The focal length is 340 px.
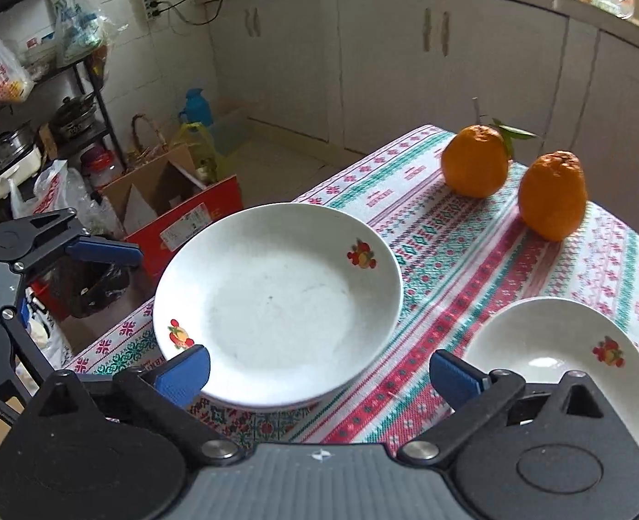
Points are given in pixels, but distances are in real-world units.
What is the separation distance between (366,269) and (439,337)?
0.076 meters

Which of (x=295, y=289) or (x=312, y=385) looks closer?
(x=312, y=385)

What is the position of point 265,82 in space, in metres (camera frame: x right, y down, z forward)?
(-0.251, -0.824, 1.429)

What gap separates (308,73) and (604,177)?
3.688ft

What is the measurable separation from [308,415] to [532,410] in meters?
0.164

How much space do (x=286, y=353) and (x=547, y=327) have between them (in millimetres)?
199

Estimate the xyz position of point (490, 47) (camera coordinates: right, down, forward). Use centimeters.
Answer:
(46.5, -58.7, 71.9)

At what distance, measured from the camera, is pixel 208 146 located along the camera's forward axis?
1180 mm

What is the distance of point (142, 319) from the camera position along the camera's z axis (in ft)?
0.882

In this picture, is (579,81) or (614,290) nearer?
(614,290)

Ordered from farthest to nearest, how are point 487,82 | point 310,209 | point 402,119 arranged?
point 402,119 → point 487,82 → point 310,209

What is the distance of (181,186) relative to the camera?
1025 mm

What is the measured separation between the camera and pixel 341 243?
0.281 metres

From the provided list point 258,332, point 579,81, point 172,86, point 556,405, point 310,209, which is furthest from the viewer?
point 172,86

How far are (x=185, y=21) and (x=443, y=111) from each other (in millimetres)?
1304

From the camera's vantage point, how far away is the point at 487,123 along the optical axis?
0.872 metres

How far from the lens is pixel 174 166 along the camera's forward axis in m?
0.969

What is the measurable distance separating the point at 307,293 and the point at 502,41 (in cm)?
89.3

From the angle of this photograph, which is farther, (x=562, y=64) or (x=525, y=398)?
(x=562, y=64)

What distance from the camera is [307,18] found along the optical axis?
1.043 metres

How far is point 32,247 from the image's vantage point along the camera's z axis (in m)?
0.169

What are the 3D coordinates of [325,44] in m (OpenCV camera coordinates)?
(0.021, -0.794, 1.081)

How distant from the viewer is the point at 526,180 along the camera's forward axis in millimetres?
294
